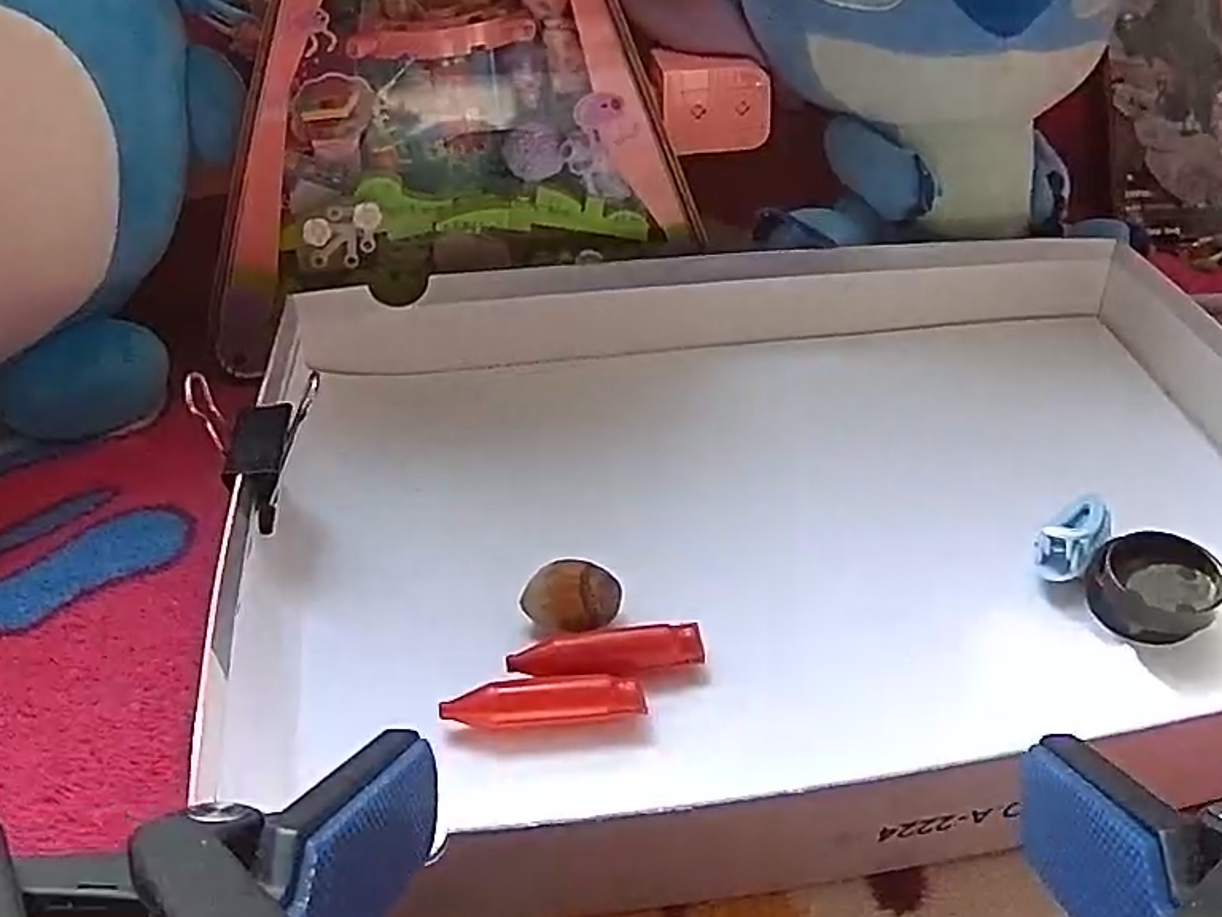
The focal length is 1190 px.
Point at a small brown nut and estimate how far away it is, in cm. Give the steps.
Pixel: (570, 589)
Opposite edges: (519, 601), (622, 589)
Size in the image = √((622 − 519)² + (601 − 589)²) = 104 px
Actual size ≈ 2.5 cm
Depth = focal length × actual size ÷ size in the image = 1190 × 2.5 ÷ 104 = 28.6 cm
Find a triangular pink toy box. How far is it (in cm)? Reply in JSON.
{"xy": [449, 34], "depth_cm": 36.2}
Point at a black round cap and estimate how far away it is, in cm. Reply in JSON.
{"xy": [1160, 586], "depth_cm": 29.5}
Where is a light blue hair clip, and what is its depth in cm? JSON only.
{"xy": [1070, 534], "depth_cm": 30.5}
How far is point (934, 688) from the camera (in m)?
0.279
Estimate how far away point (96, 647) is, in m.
0.271
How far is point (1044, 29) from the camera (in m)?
0.387
